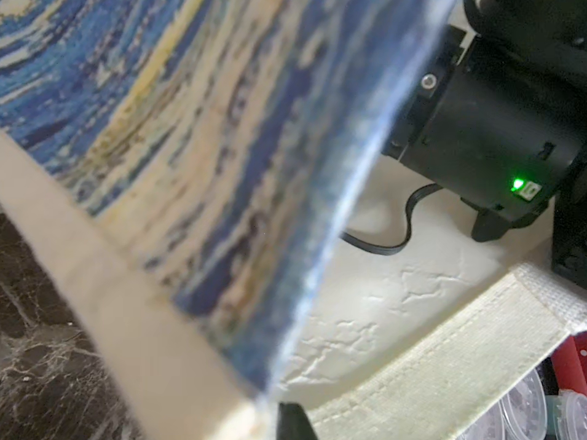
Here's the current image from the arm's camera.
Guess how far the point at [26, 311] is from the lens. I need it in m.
0.192
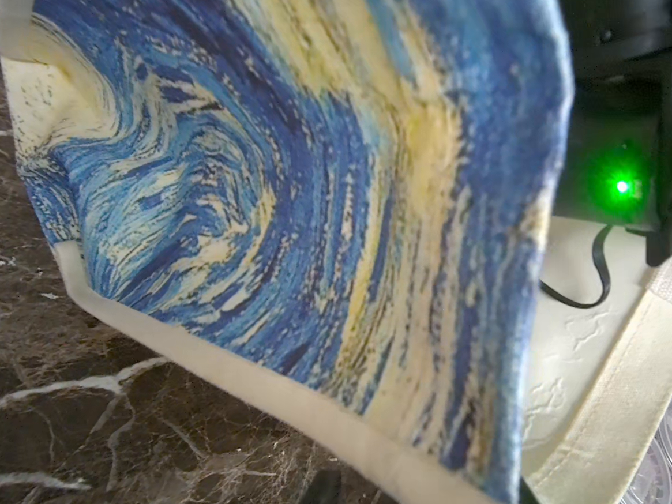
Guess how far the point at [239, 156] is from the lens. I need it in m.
0.157
